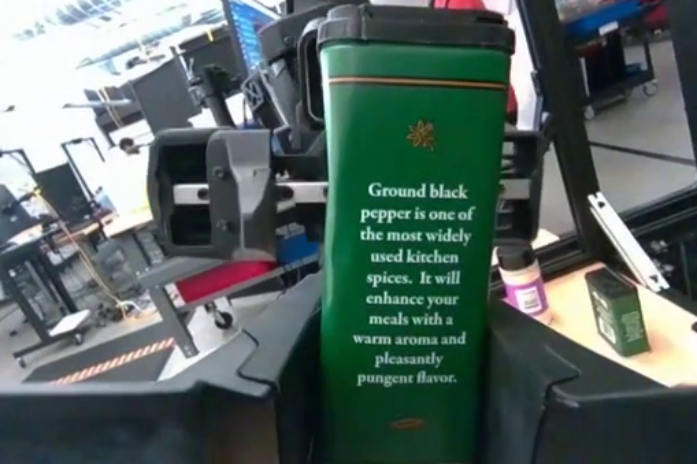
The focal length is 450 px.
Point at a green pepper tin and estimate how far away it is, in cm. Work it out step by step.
Pixel: (415, 218)
Edges: (326, 234), (495, 234)
Size in the image = 495 − 326 = 169 px
Actual size ≈ 2.7 cm
Distance = focal length × actual size / size in the image = 450 × 2.7 / 169 = 7.2 cm
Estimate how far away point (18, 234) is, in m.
3.637
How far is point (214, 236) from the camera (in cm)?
20.5
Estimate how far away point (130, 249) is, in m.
2.301
